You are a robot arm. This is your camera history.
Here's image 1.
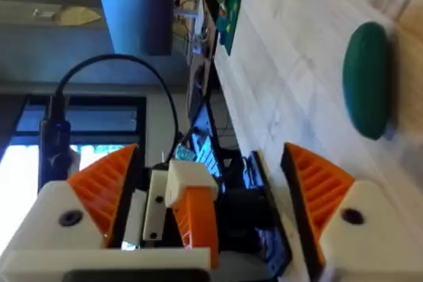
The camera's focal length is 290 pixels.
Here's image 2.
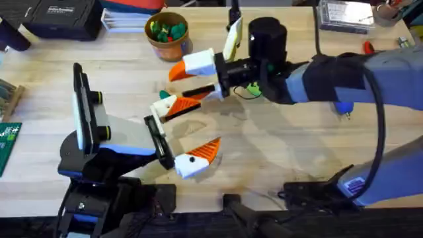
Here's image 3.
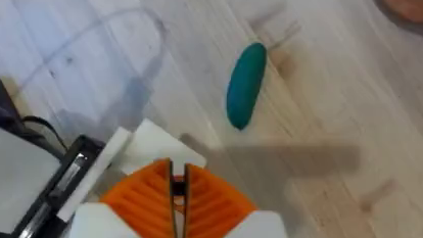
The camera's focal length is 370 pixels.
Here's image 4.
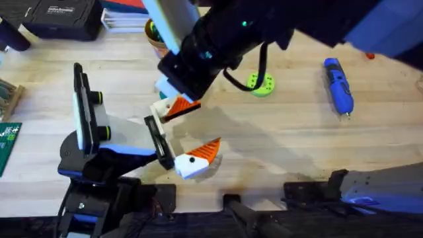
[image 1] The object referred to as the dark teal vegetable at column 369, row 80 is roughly 90 millimetres long.
